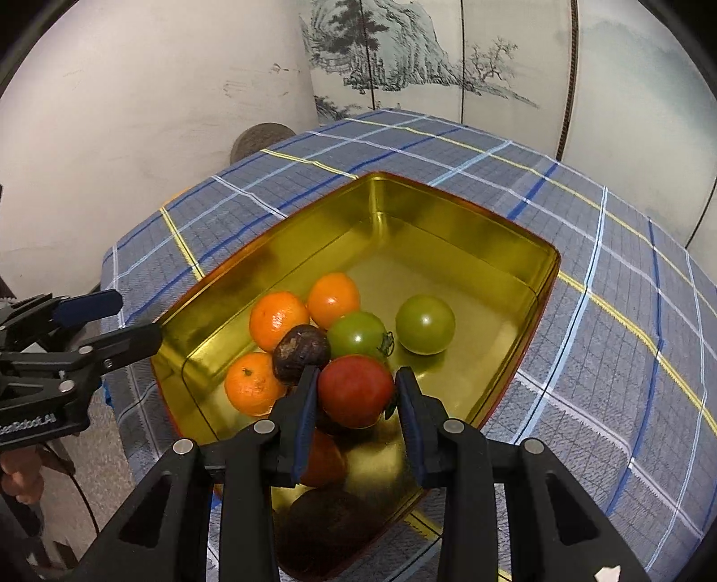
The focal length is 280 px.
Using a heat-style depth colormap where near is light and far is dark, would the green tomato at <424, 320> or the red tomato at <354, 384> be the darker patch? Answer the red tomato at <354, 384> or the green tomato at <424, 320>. The green tomato.
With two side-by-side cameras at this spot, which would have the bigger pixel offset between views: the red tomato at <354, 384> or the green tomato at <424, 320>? The red tomato.
